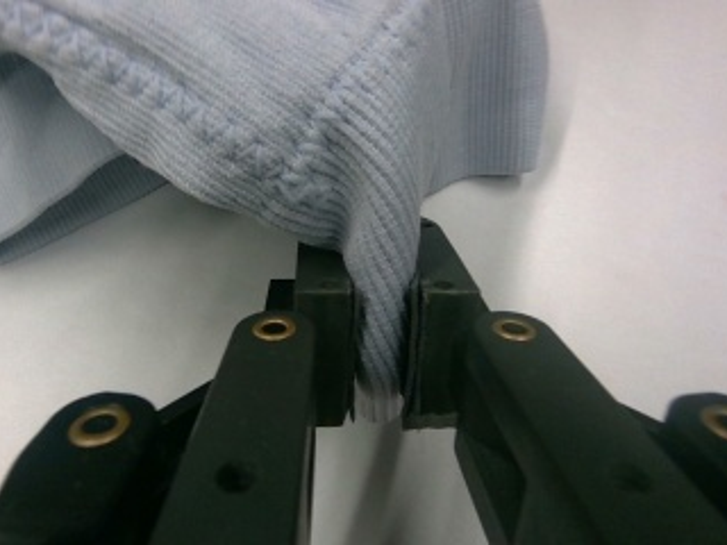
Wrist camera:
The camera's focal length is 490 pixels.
(1) I need to know: is the spot at pixel [398, 178] nearer the camera than the spot at pixel [269, 264] is?
Solution: Yes
(2) What's the range from the camera to the spot at pixel [296, 57], in centimeters? Digits only.
Solution: 7.6
(3) nearer the camera? the spot at pixel [280, 291] or the spot at pixel [562, 121]
Solution: spot at pixel [280, 291]
(4) Work out how far the spot at pixel [398, 230] is from the camera's viewpoint. Answer in centimeters. Digits only.
Solution: 8.1
